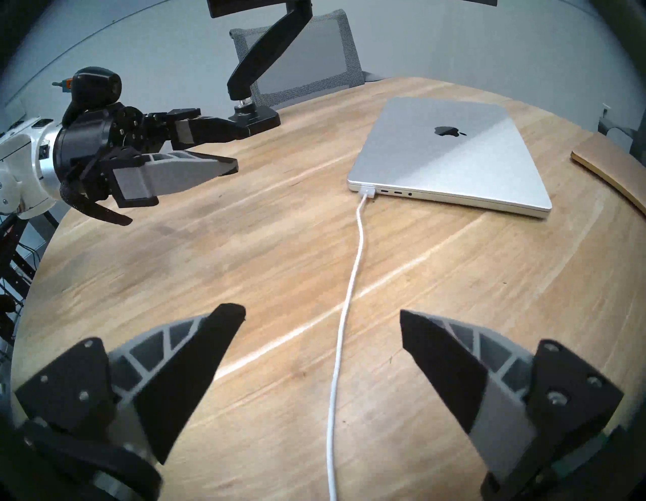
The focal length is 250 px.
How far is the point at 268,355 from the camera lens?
6.87 inches

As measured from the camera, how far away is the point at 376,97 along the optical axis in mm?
526

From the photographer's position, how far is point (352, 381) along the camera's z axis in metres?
0.15

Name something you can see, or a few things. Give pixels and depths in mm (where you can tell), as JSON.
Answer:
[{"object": "connector", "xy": [367, 192], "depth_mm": 269}, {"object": "cable", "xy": [352, 280]}]

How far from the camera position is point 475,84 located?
1912 mm

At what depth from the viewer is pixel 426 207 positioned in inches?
10.07

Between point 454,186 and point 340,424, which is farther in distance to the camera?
point 454,186

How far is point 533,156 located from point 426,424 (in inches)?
14.76

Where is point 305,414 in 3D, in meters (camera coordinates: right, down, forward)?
(-0.009, 0.107, 0.145)

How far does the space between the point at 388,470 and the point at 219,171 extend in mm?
221

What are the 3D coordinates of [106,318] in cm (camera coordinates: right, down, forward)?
(-21.5, 7.3, 21.5)

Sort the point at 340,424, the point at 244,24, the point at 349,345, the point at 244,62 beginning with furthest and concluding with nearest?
the point at 244,24
the point at 244,62
the point at 349,345
the point at 340,424

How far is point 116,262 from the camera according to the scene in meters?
0.27

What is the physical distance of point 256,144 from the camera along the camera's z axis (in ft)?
1.41

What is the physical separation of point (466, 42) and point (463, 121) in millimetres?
2333

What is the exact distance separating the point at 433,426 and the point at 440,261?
0.420ft

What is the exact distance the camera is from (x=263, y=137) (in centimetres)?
44.9

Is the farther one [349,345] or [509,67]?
[509,67]
